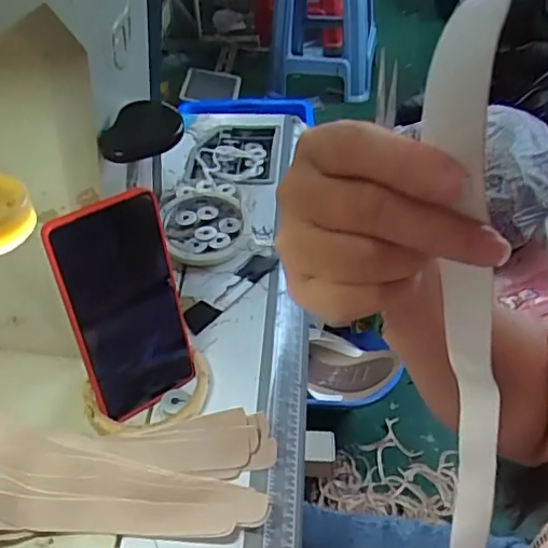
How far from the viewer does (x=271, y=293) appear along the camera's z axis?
1.830ft

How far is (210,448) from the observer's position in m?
0.436

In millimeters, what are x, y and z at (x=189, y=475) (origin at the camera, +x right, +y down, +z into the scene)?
(-57, 136, 422)

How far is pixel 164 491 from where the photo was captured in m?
0.413

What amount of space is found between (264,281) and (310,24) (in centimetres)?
183.6

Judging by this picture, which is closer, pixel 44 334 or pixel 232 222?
pixel 44 334

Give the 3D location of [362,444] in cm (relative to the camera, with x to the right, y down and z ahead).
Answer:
(18.3, 35.2, 128.7)

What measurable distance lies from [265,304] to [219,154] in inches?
9.01

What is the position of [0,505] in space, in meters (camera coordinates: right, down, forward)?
(-0.175, 0.148, 0.398)

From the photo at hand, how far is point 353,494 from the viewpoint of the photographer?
4.005ft

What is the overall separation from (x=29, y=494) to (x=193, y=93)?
176.4 cm

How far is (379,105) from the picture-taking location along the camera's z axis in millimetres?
2302

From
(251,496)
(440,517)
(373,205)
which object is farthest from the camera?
(440,517)

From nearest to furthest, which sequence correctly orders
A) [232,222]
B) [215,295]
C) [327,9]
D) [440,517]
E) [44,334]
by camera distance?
[44,334], [215,295], [232,222], [440,517], [327,9]

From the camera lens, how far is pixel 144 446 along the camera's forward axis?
42.9cm

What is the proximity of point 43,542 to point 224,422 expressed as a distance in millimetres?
136

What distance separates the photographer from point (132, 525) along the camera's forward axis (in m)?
0.405

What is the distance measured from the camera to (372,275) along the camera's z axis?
0.206m

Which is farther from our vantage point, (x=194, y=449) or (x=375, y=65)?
(x=375, y=65)

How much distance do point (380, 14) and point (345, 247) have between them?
2.284 m

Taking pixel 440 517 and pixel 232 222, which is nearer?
pixel 232 222

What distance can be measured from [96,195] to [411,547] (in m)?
0.385

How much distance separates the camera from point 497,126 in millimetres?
1480
